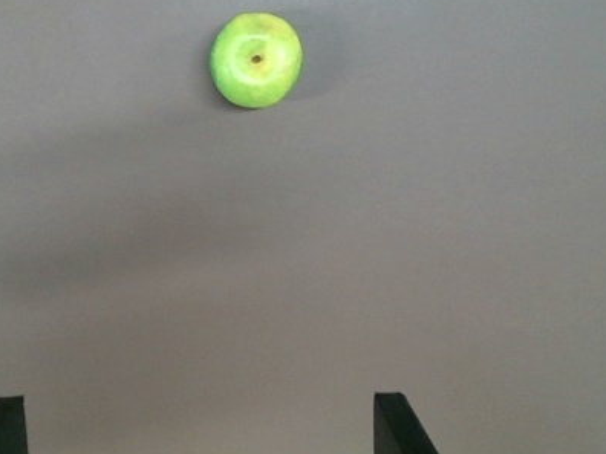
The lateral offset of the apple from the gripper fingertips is 1 inch right.
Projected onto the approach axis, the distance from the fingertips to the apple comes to 13 inches.
